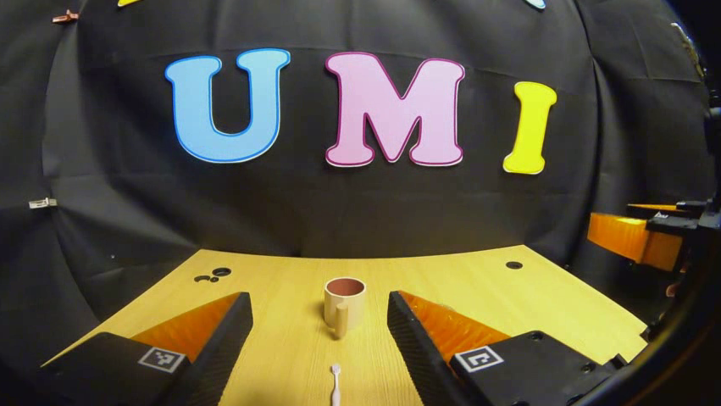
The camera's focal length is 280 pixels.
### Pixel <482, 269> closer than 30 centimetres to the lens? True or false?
False.

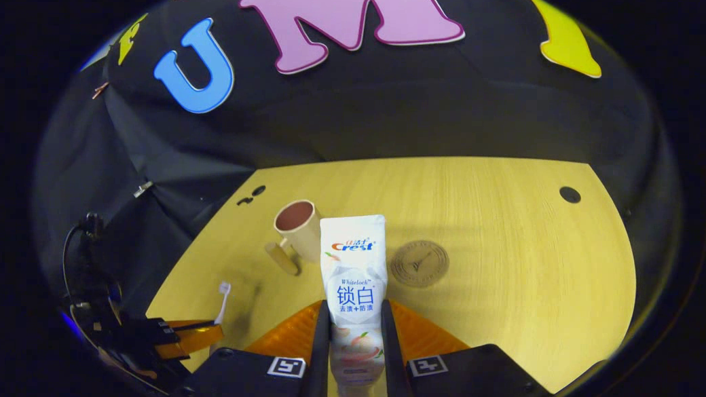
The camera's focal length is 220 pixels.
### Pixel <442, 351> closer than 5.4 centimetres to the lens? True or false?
False.

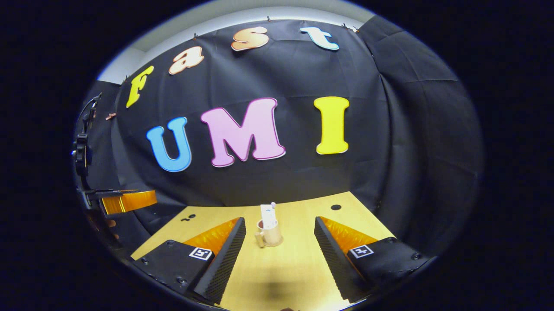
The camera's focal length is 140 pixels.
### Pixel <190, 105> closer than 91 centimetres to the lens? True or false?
True.

